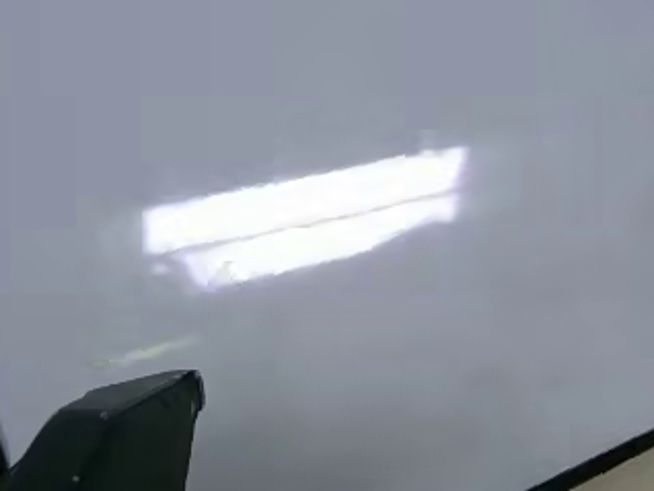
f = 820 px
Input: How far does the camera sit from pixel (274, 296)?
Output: 17.3 centimetres
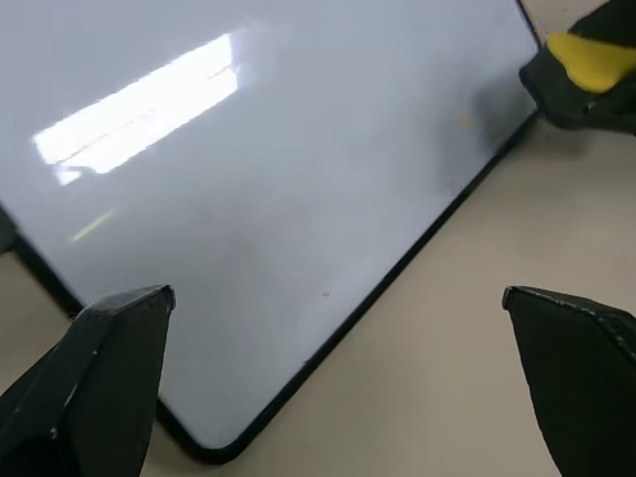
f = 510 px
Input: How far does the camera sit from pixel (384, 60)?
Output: 21.6 centimetres
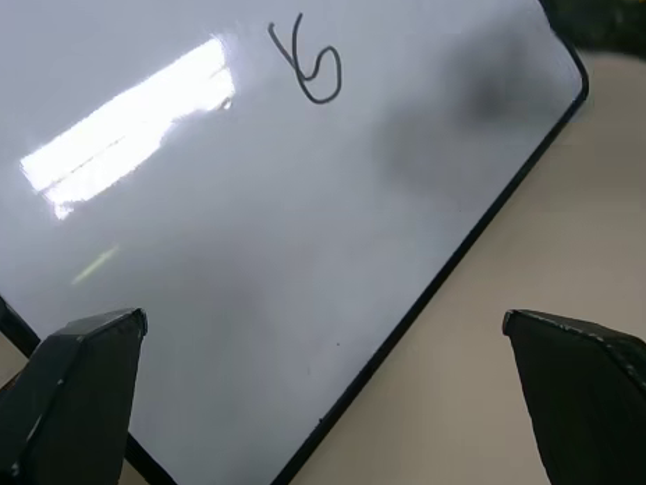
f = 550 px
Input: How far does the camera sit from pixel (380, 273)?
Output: 19.5 centimetres
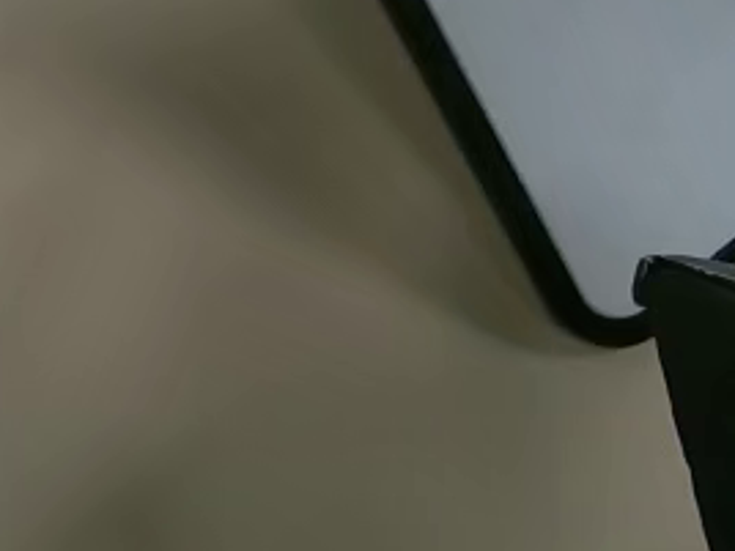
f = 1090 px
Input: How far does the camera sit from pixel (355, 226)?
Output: 16.8 centimetres
